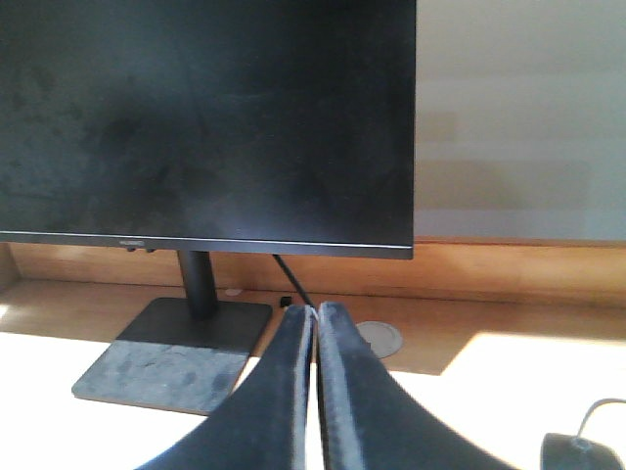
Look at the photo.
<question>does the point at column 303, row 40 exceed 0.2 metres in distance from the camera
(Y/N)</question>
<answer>Y</answer>
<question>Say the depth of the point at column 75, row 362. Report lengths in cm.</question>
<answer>57.1 centimetres</answer>
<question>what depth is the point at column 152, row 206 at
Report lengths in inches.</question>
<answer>18.0 inches</answer>
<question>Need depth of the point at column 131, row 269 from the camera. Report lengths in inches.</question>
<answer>28.3 inches</answer>
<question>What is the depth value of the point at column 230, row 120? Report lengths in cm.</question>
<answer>40.8 centimetres</answer>
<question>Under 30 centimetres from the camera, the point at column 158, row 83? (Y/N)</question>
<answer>N</answer>
